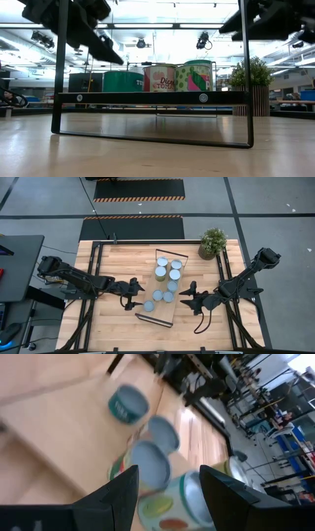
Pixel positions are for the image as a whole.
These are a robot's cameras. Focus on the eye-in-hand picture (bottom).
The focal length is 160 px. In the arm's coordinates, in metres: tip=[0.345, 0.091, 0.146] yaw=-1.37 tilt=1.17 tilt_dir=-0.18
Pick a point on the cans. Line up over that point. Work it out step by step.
Cans: at (149, 463)
Where the gripper would land: (97, 508)
Offset right in the image ≈ 0.023 m
Offset up in the image ≈ 0.040 m
Image right, in the arm's axes = (cos(yaw), sin(yaw)) = (cos(-1.37), sin(-1.37)) = (0.199, -0.980)
Image up, in the arm's axes = (-sin(yaw), cos(yaw)) = (0.980, 0.199)
Move = offset right × image right + offset up × image up = 0.023 × (0.199, -0.980) + 0.040 × (0.980, 0.199) = (0.044, -0.015) m
New position = tip + move = (0.345, 0.091) + (0.044, -0.015) = (0.389, 0.076) m
Length of the move = √(0.044² + (-0.015)²) = 0.046 m
Lined up to begin with (within 0.02 m)? 0.046 ≥ 0.02, so no
